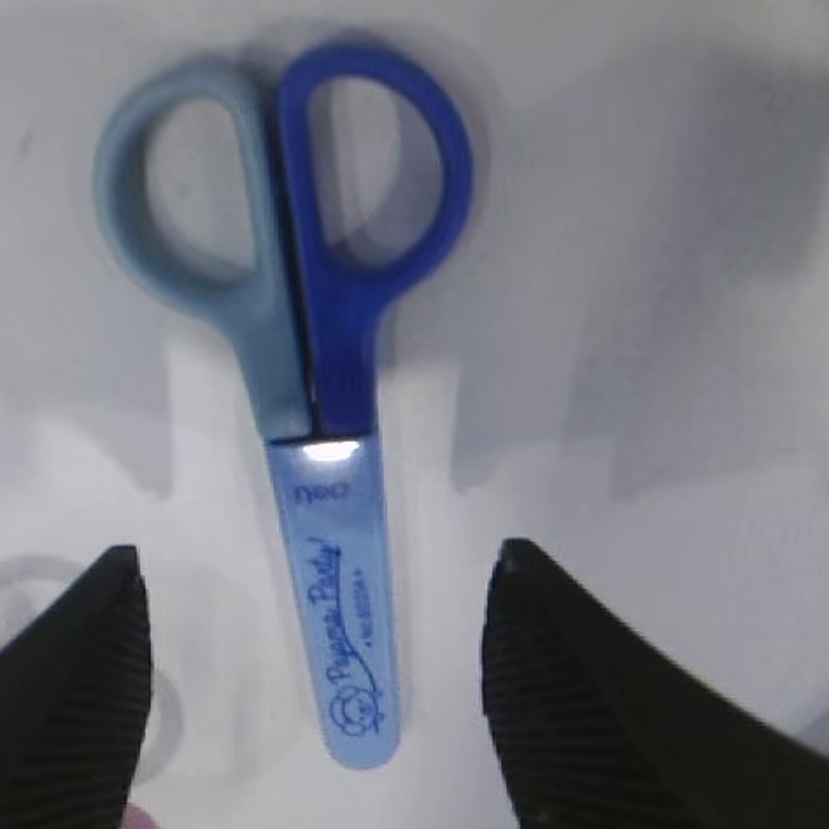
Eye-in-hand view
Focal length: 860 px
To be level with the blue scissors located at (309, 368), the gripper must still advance 0.021 metres.
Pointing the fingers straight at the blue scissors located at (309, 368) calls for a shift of 0.000 metres to the left and 0.022 metres up.
